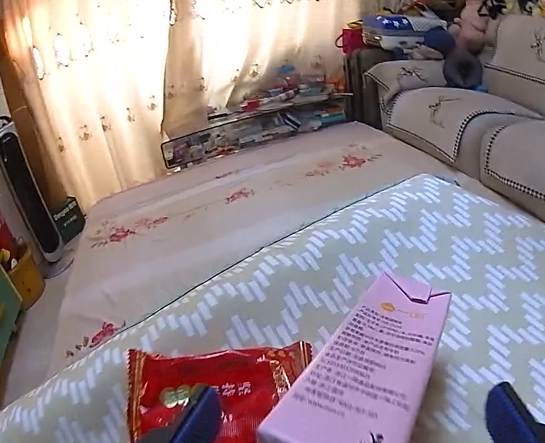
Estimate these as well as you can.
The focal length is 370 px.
The distance of the surface at column 220, row 181 from the pink milk carton at pixel column 358, row 397 is about 1.864 m.
The segment joining the patterned tablecloth at pixel column 534, row 288 and the red snack wrapper at pixel column 246, row 414 has a length of 0.203 m.
The distance from the camera to the pink milk carton at pixel column 358, row 397 is 0.095 m.
Between the patterned tablecloth at pixel column 534, row 288 and the surface at column 223, row 425, the lens is nearest to the surface at column 223, row 425.
